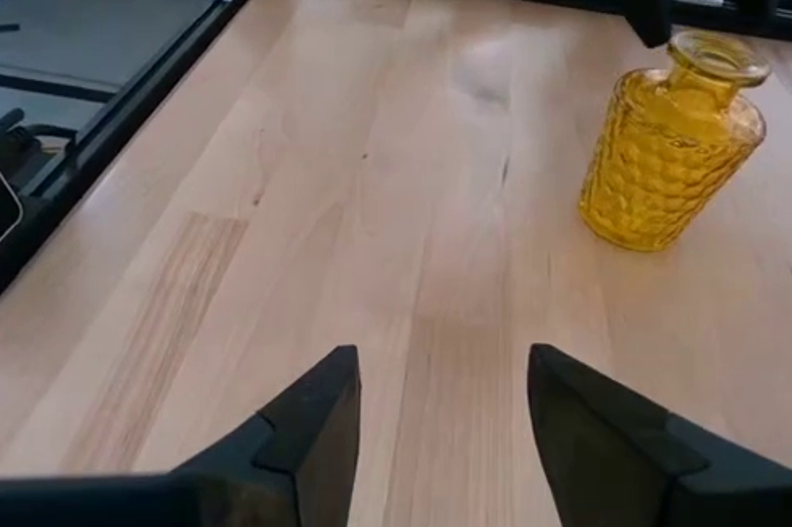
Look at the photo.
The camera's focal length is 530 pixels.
**Question:** For my lab report, what is the width of the yellow vase?
**Answer:** 7.0cm

